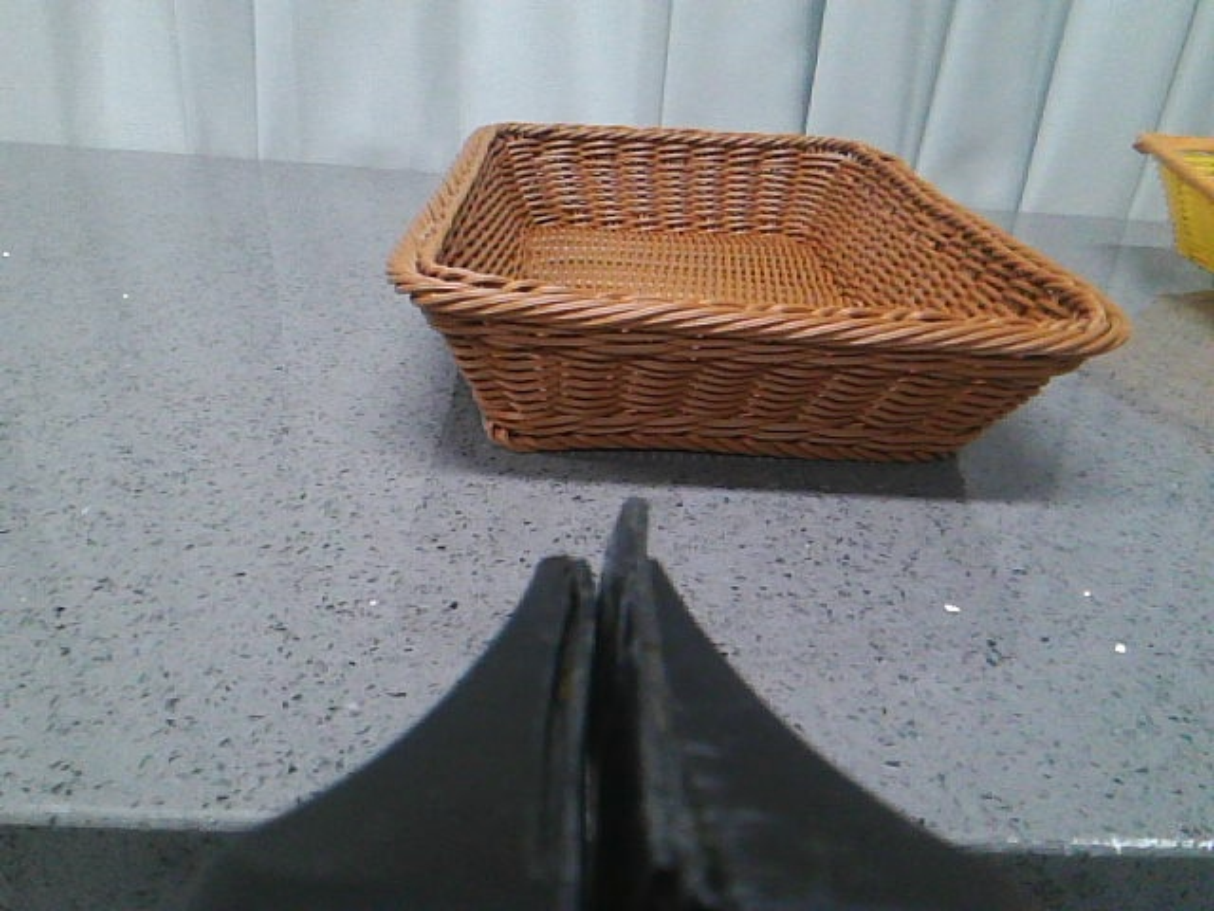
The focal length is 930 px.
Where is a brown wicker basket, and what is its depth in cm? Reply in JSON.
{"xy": [740, 285], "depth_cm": 49.0}
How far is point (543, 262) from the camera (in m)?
0.506
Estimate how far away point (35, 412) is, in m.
0.331
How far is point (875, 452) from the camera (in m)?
0.333
